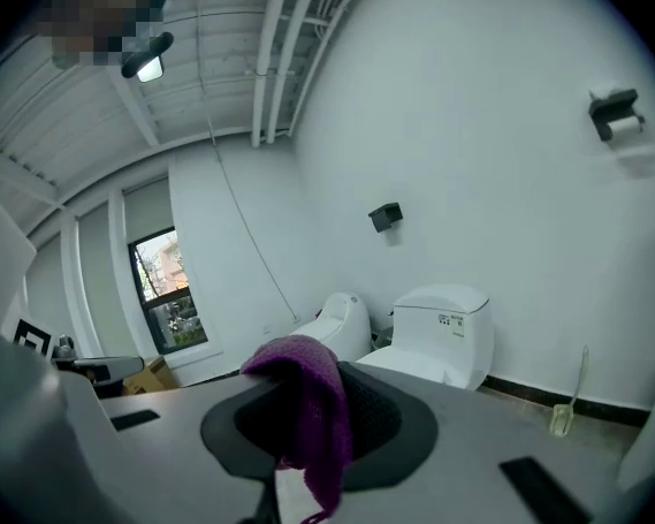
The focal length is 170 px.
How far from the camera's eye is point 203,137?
1.543 m

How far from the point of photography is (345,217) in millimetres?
1526

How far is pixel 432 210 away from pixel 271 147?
6.916ft

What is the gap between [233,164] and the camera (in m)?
1.796

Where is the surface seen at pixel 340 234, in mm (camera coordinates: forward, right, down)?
(1688, 124, -270)

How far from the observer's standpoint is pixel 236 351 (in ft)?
5.201

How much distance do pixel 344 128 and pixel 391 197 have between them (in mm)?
696

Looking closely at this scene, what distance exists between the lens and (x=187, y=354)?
55.01 inches

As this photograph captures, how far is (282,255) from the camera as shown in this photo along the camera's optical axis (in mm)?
1894

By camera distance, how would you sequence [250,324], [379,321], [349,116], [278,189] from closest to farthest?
[349,116] < [379,321] < [250,324] < [278,189]

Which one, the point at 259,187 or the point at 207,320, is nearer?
the point at 207,320

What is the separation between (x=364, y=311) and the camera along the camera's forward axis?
4.110 ft

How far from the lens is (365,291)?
5.126ft

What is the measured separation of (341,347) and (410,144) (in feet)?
4.235

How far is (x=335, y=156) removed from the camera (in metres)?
1.382

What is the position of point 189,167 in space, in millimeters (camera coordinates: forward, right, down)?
(1597, -1617, -1153)

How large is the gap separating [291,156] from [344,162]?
1129 mm

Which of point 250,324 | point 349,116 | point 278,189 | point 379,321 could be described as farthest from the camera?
point 278,189

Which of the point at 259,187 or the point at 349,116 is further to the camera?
the point at 259,187

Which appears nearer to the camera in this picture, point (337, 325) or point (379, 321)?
point (337, 325)

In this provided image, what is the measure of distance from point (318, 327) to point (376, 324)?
60.0 centimetres

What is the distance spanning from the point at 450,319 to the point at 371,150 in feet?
3.530

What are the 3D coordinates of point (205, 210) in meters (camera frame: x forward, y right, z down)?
(1.637, -1.330, -0.589)
